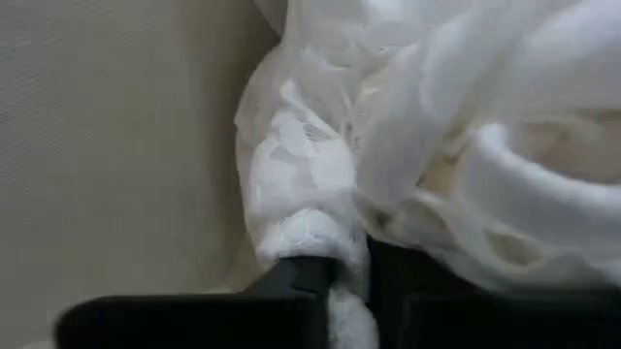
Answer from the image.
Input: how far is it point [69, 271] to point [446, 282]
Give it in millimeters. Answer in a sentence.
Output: Measured in 3D, the distance from point [69, 271] to point [446, 282] is 180 mm.
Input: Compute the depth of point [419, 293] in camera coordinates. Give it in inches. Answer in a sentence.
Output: From the viewpoint of this photo, point [419, 293] is 2.3 in away.
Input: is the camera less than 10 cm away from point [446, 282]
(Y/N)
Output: Y
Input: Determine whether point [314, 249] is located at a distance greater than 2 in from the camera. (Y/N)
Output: Y
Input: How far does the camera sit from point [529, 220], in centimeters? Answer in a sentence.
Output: The z-distance from the camera to point [529, 220] is 6.6 cm.
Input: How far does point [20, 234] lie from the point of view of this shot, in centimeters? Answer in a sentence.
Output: Point [20, 234] is at a depth of 13.8 cm.
